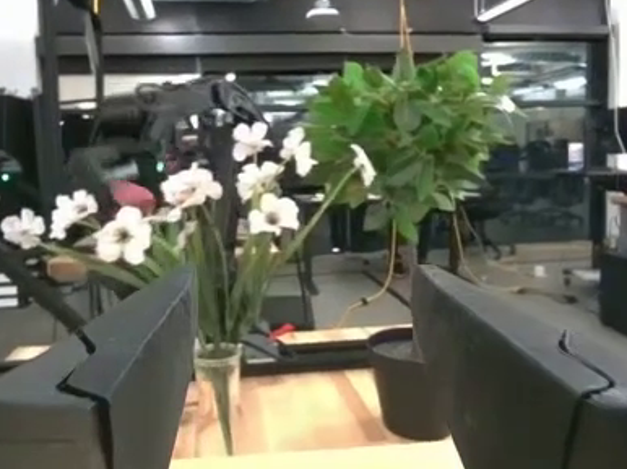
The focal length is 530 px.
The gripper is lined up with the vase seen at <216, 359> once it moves 5.6 centimeters to the left and 23.8 centimeters down.
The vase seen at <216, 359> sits 46.8 centimeters from the camera.
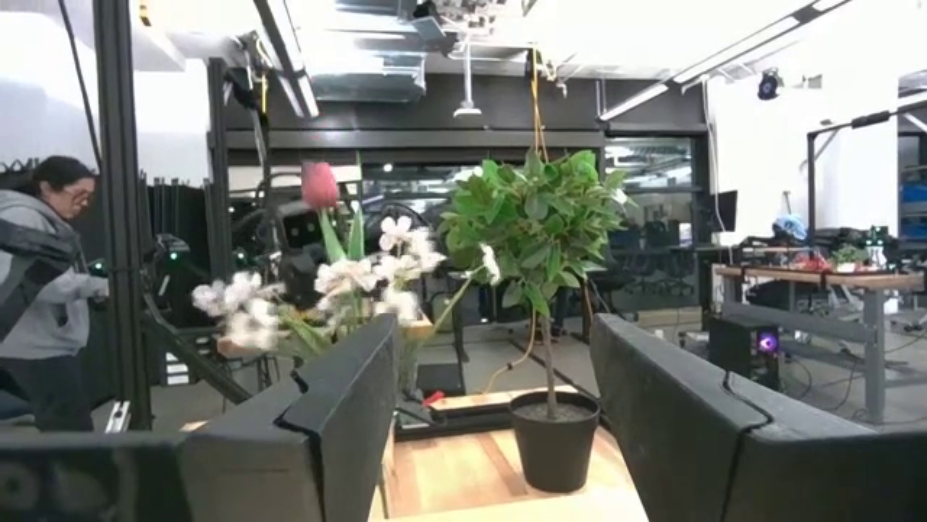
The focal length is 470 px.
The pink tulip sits 46.8 centimeters from the camera.
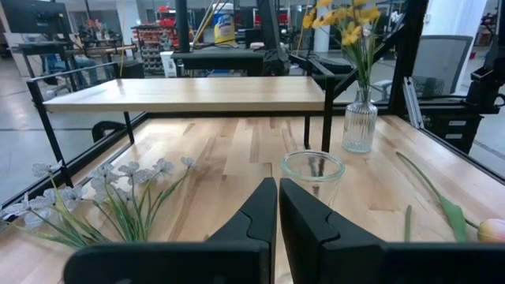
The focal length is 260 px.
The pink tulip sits 30.3 centimeters from the camera.
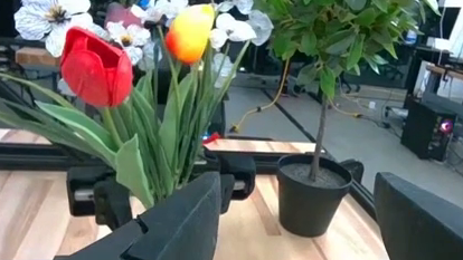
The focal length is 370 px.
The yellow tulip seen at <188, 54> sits 27.8 centimeters from the camera.
